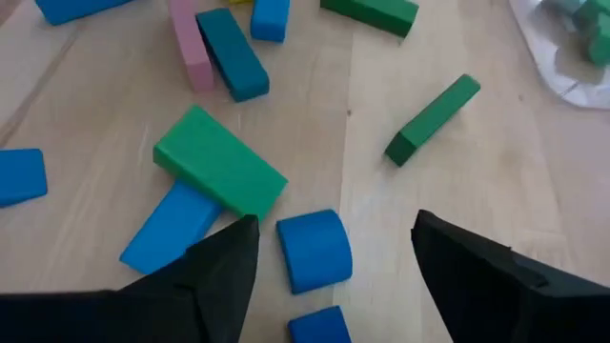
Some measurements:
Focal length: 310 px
Question: If the longer blue bar at (x=170, y=230) tows the slim green bar at (x=434, y=118) behind it, which way is the pair heading in the image, left or right?
Answer: left

Question: Going to the flat green block at (x=220, y=162) after the slim green bar at (x=434, y=118), would the gripper head left or right?
Answer: left

Question: If you pan a magnifier downward starting at the photo's top edge, which of the longer blue bar at (x=170, y=230) or the slim green bar at (x=434, y=118) does it pass over first?
Answer: the slim green bar

Question: Measured horizontally, which side edge of the photo is a shorter distance from the pink bar at (x=192, y=43): right or left?
Answer: left

Question: With x growing to the right, is centre_x minus the pink bar at (x=192, y=43)'s x less than zero?
Answer: no

